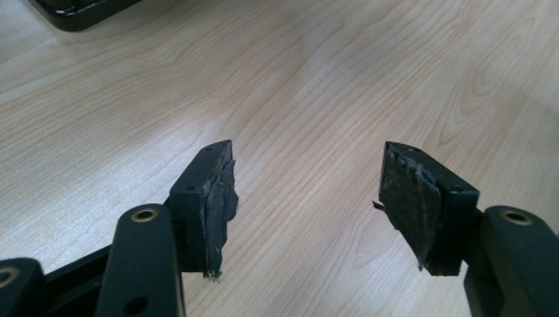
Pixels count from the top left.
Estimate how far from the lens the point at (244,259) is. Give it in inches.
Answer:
6.4
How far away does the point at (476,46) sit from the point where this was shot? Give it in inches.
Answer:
11.3
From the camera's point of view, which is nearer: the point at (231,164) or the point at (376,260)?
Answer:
point at (231,164)
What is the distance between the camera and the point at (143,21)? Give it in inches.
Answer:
7.5
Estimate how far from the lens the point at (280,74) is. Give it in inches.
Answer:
8.2
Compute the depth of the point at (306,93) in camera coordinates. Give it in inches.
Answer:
8.3
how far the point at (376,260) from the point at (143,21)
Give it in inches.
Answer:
8.7
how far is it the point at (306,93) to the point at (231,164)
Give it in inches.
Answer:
5.0
